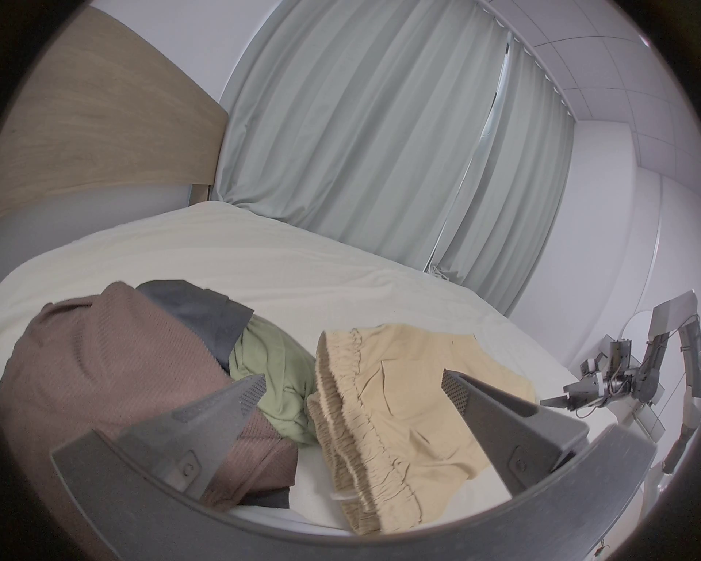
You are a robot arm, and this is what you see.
nearer to lens (the spot at (206, 267) / the spot at (240, 227)): the spot at (206, 267)
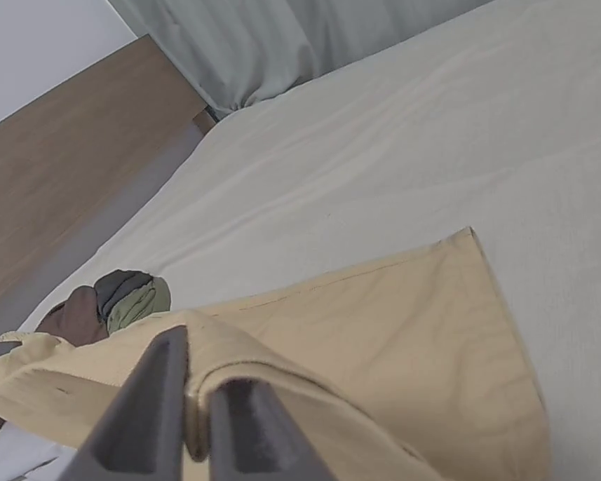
nearer to lens (the spot at (240, 228) / the spot at (91, 202)): the spot at (240, 228)
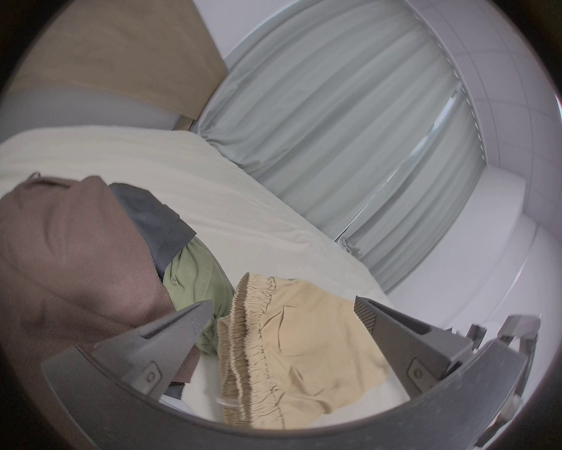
nearer to lens (the spot at (404, 261) / the spot at (186, 297)): the spot at (186, 297)
